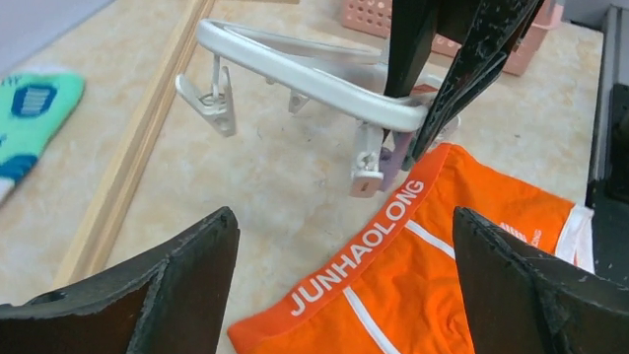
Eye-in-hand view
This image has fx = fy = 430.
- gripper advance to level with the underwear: 3.5 cm
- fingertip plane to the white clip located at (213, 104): 10.5 cm
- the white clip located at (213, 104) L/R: Left
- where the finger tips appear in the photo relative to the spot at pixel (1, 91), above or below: Below
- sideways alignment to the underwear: Right: 1.5 cm
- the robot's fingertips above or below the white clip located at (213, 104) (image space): Below
